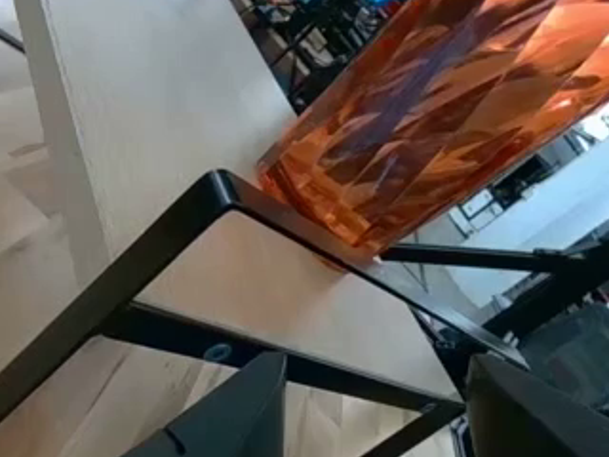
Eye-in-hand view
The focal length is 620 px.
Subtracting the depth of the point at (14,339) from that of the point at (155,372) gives 6.7 cm.
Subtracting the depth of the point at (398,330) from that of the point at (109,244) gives -13.5 cm.
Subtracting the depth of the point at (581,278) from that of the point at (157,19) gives -45.6 cm.
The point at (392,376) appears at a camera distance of 22.6 cm.
